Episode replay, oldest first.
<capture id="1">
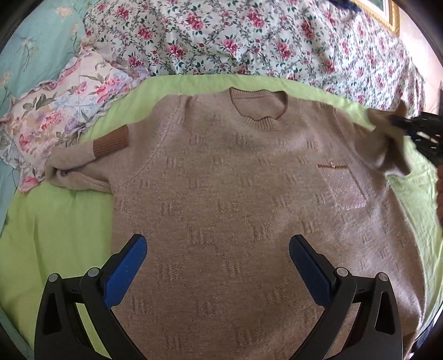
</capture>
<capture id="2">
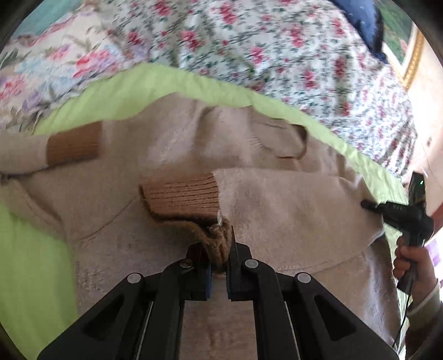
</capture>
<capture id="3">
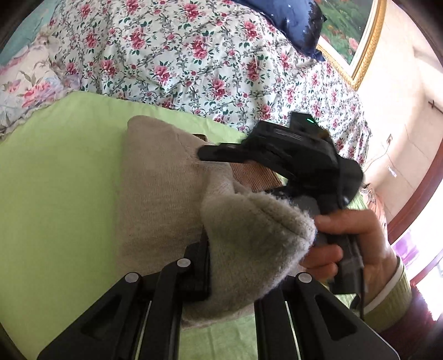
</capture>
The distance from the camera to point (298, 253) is 6.1 centimeters.
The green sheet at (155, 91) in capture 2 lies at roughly 24.6 centimeters from the camera.
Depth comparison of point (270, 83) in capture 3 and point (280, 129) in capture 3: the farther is point (270, 83) in capture 3.
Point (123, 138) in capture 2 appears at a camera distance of 15.4 centimeters.
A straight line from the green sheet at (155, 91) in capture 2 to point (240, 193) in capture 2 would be 23.0 centimeters long.
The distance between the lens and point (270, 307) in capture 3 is 4.9 centimeters.
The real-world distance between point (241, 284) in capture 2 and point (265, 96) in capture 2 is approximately 38.0 centimeters.
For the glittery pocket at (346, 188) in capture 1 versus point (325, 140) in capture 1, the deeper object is point (325, 140) in capture 1.
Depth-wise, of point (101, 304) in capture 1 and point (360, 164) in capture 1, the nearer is point (101, 304) in capture 1.
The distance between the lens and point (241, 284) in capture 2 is 6.6 centimeters.
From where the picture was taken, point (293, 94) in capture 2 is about 35.6 centimeters away.
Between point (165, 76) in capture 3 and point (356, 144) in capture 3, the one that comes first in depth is point (165, 76) in capture 3.
